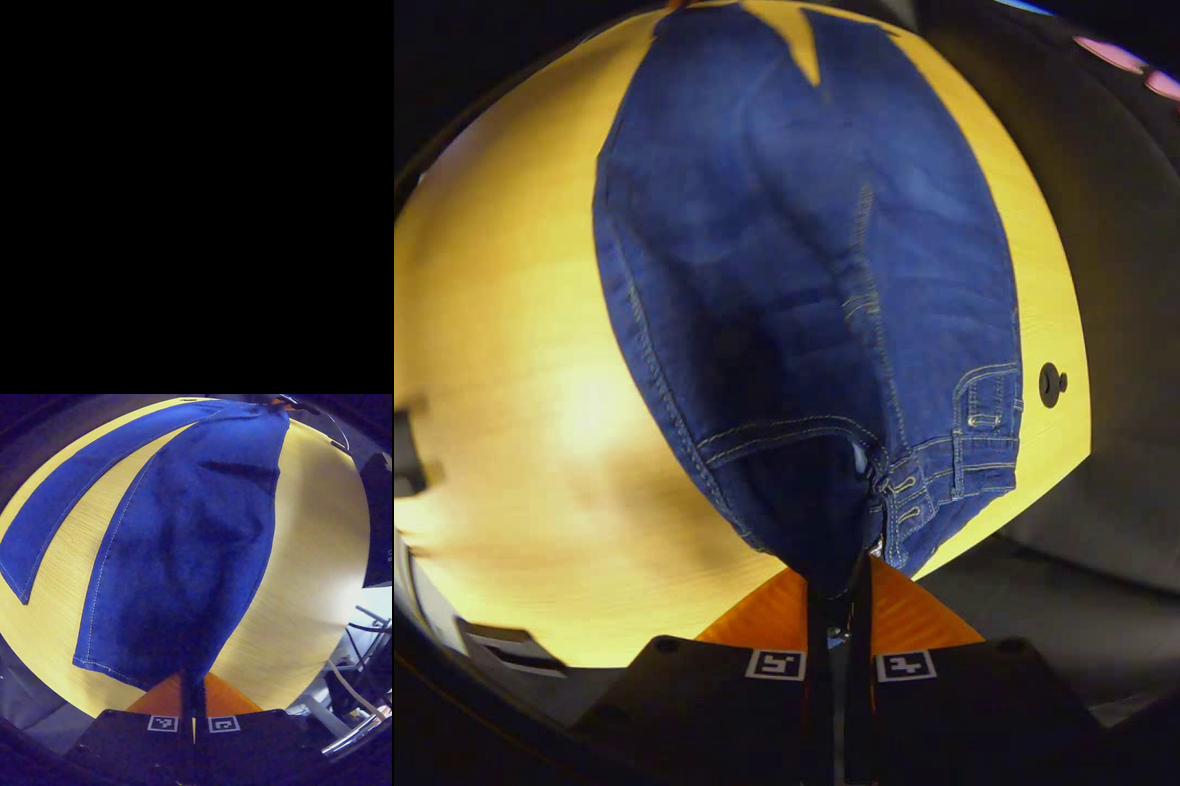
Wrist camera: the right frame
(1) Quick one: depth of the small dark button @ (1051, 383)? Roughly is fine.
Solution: 12 inches.
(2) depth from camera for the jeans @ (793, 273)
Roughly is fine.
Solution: 7 inches.
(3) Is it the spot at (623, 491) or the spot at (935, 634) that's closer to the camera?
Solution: The spot at (935, 634).
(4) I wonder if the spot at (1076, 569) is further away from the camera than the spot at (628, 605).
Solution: Yes.
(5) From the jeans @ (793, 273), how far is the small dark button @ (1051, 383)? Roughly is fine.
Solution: 12 inches.
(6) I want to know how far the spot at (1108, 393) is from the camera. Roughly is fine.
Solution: 12 inches.
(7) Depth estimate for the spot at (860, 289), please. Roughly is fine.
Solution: 7 inches.
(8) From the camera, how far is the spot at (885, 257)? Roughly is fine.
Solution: 8 inches.
